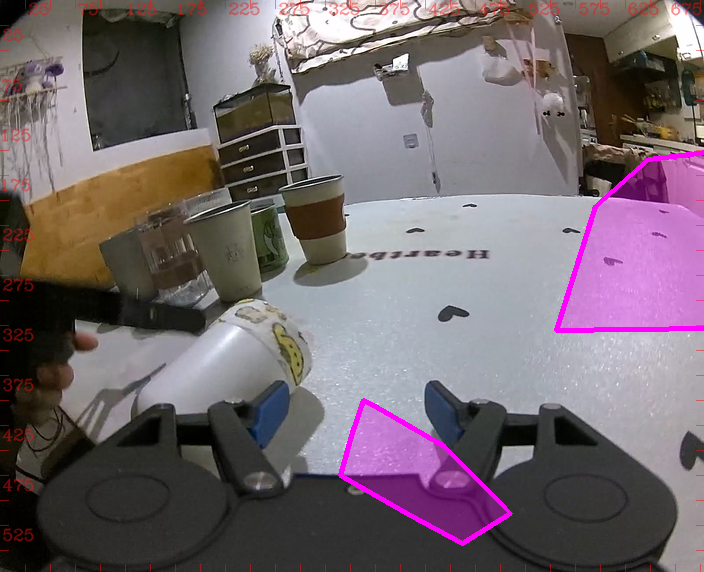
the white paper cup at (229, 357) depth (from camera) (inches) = 5.1
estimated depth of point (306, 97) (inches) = 46.3
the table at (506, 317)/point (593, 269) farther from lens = point (593, 269)
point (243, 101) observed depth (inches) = 43.6
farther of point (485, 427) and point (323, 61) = point (323, 61)
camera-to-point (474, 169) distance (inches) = 43.9
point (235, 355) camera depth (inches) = 5.1
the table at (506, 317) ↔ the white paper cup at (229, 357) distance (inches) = 7.7
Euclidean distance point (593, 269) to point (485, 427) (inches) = 11.3
